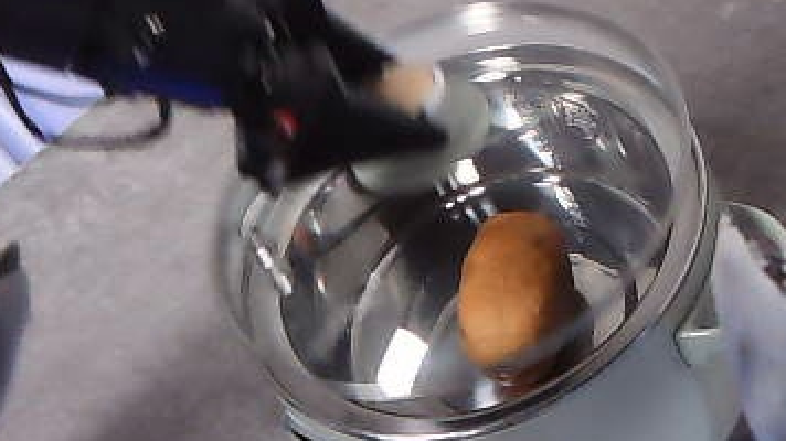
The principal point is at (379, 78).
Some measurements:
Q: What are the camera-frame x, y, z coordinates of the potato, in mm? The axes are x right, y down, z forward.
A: (65, 102, 472)
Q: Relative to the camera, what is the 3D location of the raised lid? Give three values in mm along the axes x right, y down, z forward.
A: (90, 27, 554)
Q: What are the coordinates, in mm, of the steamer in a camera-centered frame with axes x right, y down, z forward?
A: (65, 145, 403)
